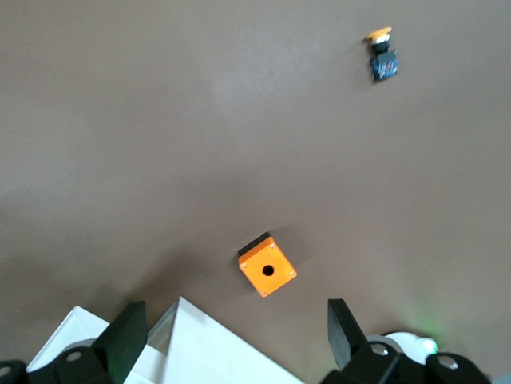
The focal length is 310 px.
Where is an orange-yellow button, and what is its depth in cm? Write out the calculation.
Pixel: (263, 263)
Endpoints: (247, 277), (282, 253)
Size in the image = sqrt((282 - 247)^2 + (277 - 253)^2) = 42 px
Real size: about 7.5 cm
Distance from the camera = focal length * real size / size in the image = 310 * 7.5 / 42 = 55.4 cm
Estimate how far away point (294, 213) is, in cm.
58.6
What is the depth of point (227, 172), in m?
0.557
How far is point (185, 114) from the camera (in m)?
0.529
